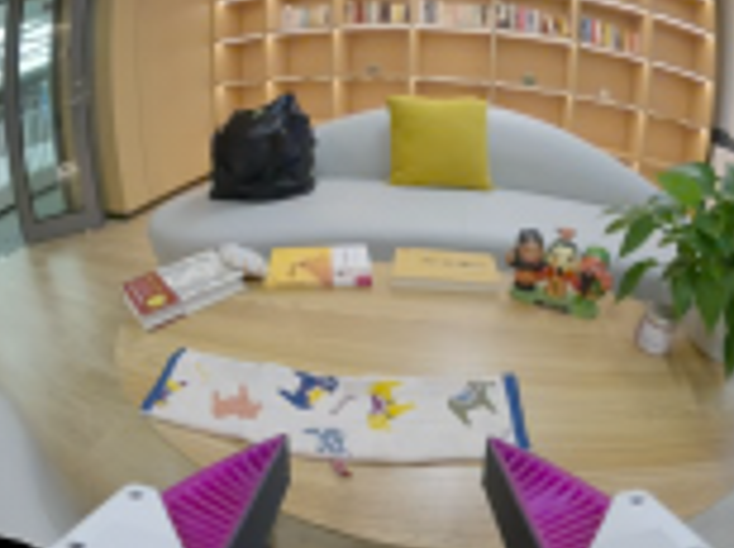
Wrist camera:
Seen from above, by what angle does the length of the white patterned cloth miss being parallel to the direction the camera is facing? 84°
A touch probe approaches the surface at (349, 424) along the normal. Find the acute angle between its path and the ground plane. 89°
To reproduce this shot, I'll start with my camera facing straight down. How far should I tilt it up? 63°
